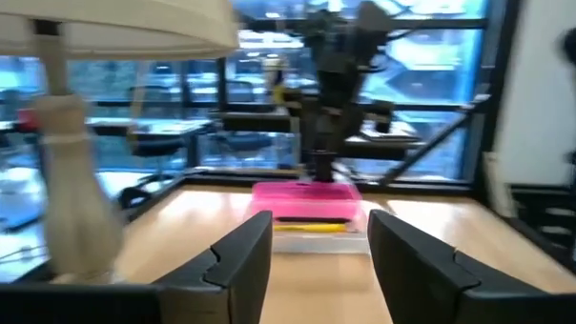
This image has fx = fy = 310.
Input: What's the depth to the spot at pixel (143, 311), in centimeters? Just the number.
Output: 3
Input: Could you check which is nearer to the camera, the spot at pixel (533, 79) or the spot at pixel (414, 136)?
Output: spot at pixel (533, 79)
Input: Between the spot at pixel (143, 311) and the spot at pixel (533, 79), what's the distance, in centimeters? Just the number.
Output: 85
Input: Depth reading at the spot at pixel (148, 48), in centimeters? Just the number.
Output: 30
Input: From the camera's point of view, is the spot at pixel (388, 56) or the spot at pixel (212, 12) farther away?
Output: spot at pixel (388, 56)
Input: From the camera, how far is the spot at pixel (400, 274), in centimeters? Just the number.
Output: 8
